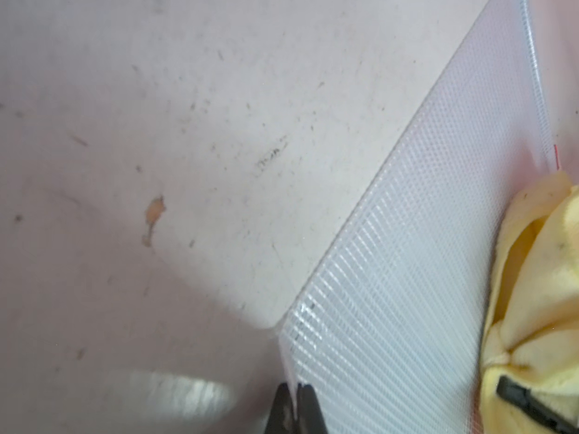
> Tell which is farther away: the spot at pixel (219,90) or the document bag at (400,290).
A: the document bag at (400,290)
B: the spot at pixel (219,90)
A
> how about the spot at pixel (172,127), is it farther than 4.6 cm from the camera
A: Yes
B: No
A
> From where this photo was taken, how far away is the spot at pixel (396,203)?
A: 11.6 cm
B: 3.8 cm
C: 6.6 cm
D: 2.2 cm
A
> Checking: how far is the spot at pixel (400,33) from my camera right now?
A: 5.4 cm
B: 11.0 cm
B
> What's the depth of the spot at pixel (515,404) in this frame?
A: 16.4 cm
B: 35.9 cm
A
